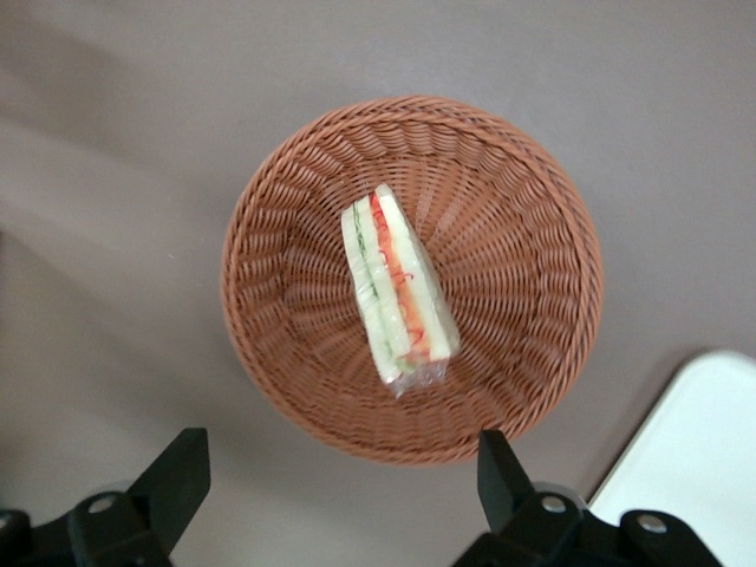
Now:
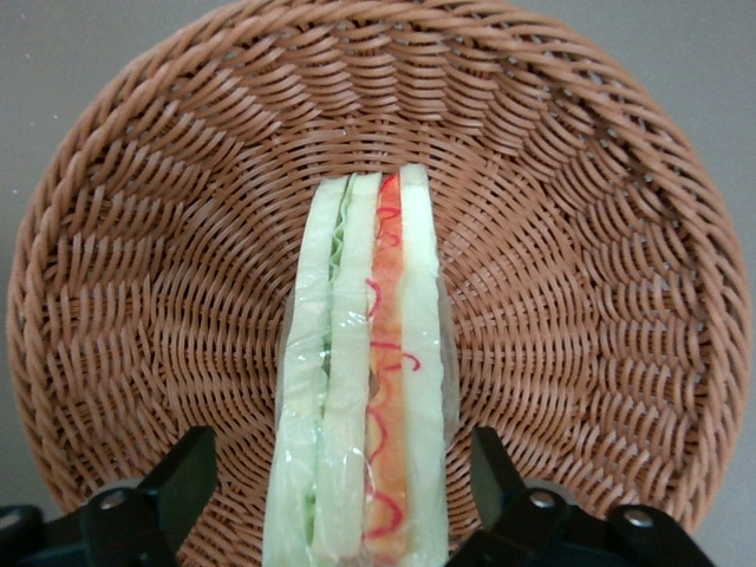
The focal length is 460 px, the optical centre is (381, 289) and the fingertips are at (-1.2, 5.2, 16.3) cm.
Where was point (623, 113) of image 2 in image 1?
[492, 134]
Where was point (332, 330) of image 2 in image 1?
[372, 277]
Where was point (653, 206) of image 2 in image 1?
[524, 170]
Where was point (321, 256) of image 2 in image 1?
[355, 249]
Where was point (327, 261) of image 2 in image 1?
[359, 250]
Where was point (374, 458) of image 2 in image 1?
[406, 319]
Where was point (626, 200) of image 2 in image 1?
[510, 170]
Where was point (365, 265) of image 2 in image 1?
[375, 244]
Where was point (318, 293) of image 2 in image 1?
[360, 265]
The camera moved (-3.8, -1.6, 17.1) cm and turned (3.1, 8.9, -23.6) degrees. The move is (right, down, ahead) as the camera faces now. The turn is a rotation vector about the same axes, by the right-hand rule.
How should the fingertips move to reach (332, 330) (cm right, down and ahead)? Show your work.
Same point in image 1: (372, 277)
Lens distortion: small
With the camera's turn undone = (372, 277) rotated by (-3.1, -8.9, 23.6) degrees = (302, 284)
Disparity in y = 284 - 330 = -46 px
Pixels from centre = 284 - 289 = -5 px
Depth = (focal length · move down - pixels from centre · move ahead) / disparity = (460 · (-1.6) - (-5) · 17.1) / (-46) = (-736 - (-85.5)) / (-46) = -650.5 / (-46) = 14.1 cm
Right of the camera = (x - centre x) · depth / focal length = (332 - 381) · 14.1 / 460 = -1.5 cm
Down from the camera = (y - centre y) · depth / focal length = (330 - 289) · 14.1 / 460 = 1.3 cm
Offset = (right, down, depth) - fingertips = (-1.5, 1.3, 14.1) - (-1.2, 5.2, 16.3) = (-0.3, -3.9, -2.2) cm
Would closing now pinch that exact spot? no
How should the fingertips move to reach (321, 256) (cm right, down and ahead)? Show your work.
Same point in image 1: (355, 249)
Lens distortion: small, but there's too little parallax to triangulate reliably
Estimated depth ≈ 16.3 cm
Right of the camera = (x - centre x) · depth / focal length = (321 - 381) · 16.3 / 460 = -2.1 cm
Down from the camera = (y - centre y) · depth / focal length = (256 - 289) · 16.3 / 460 = -1.2 cm
Offset = (right, down, depth) - fingertips = (-2.1, -1.2, 16.3) - (-1.2, 5.2, 16.3) = (-0.9, -6.4, 0.0) cm
Would closing now pinch that exact spot? no
